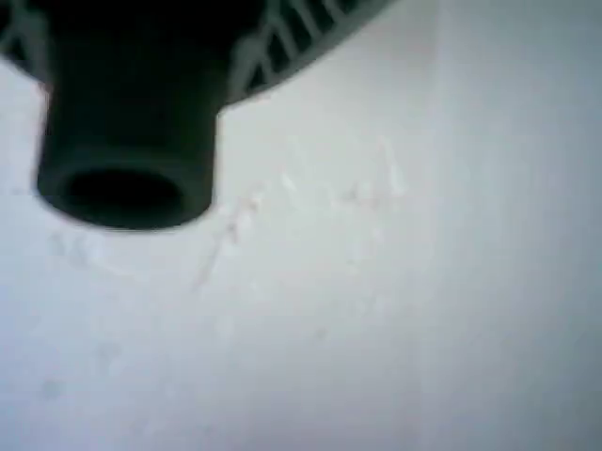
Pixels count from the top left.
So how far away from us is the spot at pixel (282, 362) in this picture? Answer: Around 24.1 cm
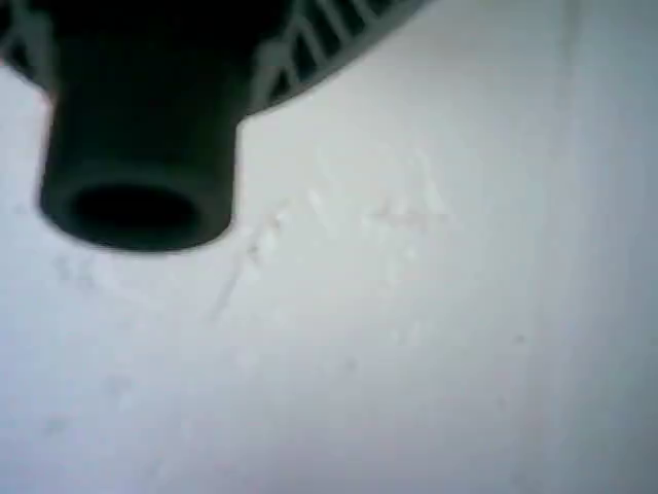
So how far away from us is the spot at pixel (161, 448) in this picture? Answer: Around 24.8 cm
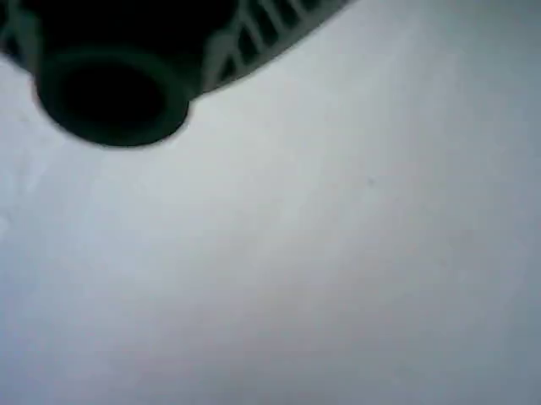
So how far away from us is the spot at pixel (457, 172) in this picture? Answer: Around 28.6 cm
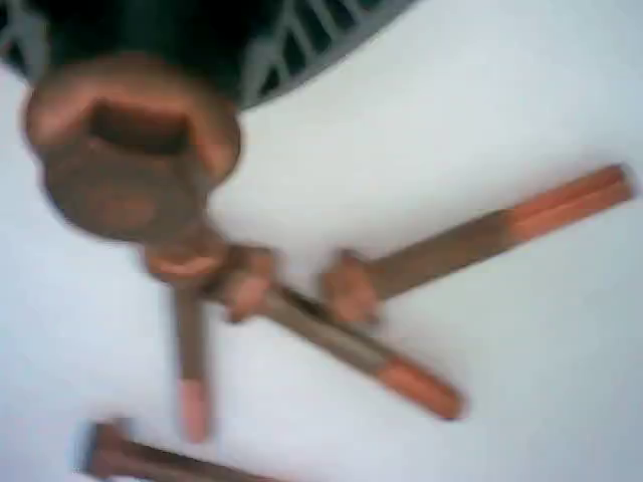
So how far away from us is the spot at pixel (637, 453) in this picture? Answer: Around 17.9 cm
